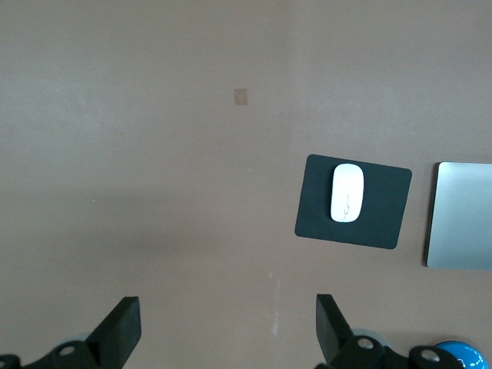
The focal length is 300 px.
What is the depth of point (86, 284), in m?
0.598
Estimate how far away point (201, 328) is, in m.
0.611
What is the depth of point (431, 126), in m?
0.561
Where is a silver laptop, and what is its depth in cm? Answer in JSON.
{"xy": [461, 216], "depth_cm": 57.8}
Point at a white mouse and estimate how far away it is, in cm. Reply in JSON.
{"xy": [347, 193], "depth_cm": 55.8}
